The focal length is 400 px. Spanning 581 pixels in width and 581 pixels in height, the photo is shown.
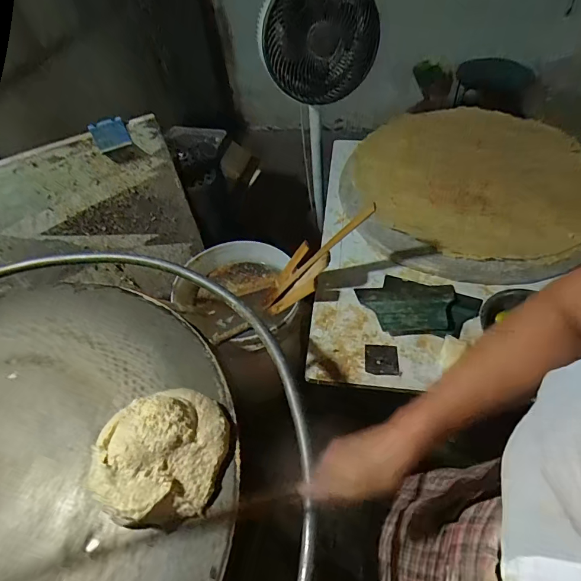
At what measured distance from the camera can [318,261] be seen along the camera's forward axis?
2.659ft

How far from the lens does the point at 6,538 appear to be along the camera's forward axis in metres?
0.45

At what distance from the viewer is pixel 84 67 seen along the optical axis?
1.39 metres

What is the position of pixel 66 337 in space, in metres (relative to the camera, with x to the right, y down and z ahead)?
(-0.337, 0.071, 0.615)

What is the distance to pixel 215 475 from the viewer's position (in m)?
0.46

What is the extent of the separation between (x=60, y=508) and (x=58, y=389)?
0.15m

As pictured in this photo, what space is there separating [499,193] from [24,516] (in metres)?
1.09

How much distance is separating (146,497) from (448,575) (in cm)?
30.6

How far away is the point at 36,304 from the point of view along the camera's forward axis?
663mm

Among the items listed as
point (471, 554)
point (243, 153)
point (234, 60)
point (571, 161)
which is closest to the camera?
point (471, 554)

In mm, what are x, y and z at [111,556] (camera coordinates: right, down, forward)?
(-187, 279, 431)

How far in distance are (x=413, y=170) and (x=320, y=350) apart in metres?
0.59

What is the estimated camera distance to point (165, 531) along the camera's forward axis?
0.44 meters

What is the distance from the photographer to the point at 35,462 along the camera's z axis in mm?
501

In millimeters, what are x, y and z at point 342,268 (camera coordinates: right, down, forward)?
(118, -50, 917)

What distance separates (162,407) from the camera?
0.47 meters

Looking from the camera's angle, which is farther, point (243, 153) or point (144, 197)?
point (243, 153)

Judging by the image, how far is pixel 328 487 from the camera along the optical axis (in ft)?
1.36

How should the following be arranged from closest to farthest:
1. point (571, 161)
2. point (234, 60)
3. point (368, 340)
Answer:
point (368, 340) → point (571, 161) → point (234, 60)

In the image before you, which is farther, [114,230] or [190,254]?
[190,254]

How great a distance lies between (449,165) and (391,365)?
0.60 meters

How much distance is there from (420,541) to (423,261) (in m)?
0.55

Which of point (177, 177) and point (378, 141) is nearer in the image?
point (177, 177)
